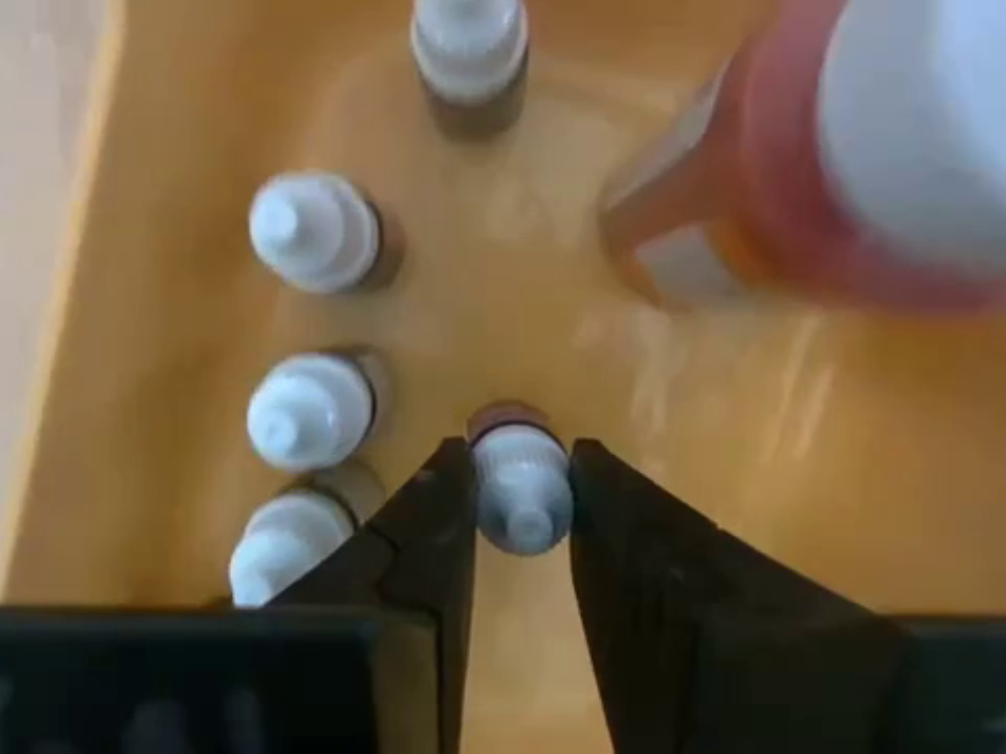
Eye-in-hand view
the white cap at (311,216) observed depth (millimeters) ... 96
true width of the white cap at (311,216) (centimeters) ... 2
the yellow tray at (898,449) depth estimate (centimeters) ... 11
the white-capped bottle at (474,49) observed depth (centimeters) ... 10
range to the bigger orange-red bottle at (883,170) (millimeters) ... 47
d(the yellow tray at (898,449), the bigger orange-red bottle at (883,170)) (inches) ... 3
